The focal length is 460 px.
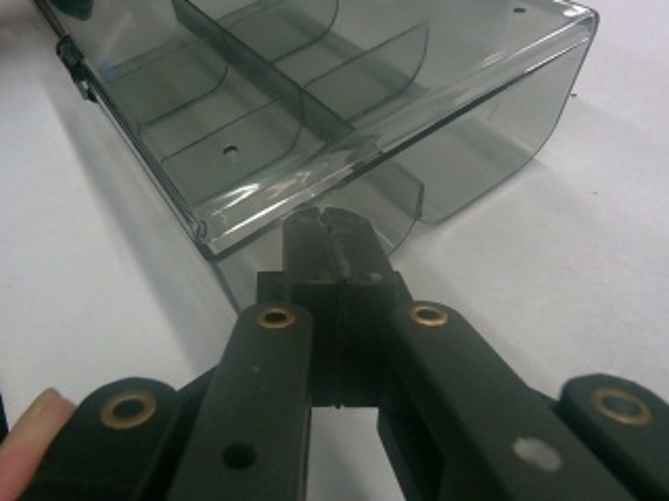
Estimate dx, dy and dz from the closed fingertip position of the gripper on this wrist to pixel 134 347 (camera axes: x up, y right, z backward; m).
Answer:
(-0.023, -0.057, -0.018)

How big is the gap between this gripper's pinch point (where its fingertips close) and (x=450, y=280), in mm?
45

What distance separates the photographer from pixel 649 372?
0.395 feet

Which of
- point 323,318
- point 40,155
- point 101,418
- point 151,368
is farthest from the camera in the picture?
point 40,155

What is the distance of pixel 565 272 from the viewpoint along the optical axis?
138 millimetres

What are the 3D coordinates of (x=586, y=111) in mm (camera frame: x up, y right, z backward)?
(52, 93, -178)

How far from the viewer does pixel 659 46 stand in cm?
19.8

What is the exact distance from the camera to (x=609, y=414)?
5.8cm

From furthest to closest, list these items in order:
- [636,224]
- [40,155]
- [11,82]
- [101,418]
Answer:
[11,82] → [40,155] → [636,224] → [101,418]

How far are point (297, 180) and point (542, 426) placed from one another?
0.217 ft

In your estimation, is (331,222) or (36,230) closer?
(331,222)

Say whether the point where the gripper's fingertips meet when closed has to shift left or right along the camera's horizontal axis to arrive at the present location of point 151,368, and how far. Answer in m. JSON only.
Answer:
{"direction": "left", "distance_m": 0.050}

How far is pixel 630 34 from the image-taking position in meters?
0.204

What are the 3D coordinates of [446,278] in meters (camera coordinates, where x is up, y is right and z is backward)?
(-0.008, 0.033, -0.139)

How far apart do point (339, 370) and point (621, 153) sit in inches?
5.53

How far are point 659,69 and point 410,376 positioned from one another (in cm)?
19.2

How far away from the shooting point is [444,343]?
0.066m

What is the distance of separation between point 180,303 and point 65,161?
0.316 feet

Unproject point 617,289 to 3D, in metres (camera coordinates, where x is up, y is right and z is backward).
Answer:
(-0.011, 0.078, -0.134)

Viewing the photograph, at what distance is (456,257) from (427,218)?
1.6cm

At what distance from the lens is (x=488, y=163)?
0.518 feet

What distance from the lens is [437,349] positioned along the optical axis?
6.4 centimetres

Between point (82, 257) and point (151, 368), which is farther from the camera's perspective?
point (82, 257)

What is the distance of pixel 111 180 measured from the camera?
17.3 cm

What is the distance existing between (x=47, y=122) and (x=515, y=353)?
0.712 ft

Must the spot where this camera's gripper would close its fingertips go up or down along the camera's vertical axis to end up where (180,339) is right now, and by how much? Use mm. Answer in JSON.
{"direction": "down", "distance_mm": 20}

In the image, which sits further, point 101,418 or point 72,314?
point 72,314
